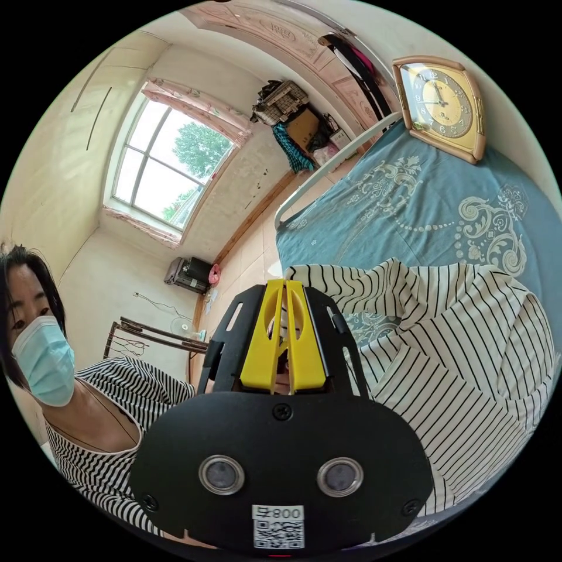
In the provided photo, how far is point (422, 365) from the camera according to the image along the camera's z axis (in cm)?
22.7

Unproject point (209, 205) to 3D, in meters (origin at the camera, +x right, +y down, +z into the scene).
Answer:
(-1.169, -1.289, 2.300)

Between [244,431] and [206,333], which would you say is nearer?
[244,431]

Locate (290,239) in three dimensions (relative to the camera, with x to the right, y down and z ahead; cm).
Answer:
(3.1, -20.8, 70.4)

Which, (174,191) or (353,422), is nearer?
(353,422)

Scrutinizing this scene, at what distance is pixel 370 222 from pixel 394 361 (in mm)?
388

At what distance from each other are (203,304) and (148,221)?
196.3cm

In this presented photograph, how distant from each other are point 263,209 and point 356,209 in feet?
7.504

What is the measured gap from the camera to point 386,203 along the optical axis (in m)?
0.409

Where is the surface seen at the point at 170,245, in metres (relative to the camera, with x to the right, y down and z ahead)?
(-2.169, -0.786, 2.673)

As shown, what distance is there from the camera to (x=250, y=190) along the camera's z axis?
2.251m

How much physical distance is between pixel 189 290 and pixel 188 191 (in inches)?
75.43

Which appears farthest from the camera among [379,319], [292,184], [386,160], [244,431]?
[292,184]

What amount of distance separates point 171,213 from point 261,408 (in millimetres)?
3431

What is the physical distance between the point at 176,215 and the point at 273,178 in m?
1.863

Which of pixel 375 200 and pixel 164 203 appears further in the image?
pixel 164 203

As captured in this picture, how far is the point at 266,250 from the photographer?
6.358ft

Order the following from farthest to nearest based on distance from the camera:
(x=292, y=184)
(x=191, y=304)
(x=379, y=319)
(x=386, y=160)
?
1. (x=191, y=304)
2. (x=292, y=184)
3. (x=386, y=160)
4. (x=379, y=319)

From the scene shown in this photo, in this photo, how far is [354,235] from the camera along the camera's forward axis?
46.7cm

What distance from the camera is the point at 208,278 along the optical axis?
2929 mm

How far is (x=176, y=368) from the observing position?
230.4cm

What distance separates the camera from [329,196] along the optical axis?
0.611m

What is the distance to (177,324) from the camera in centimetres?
255.5
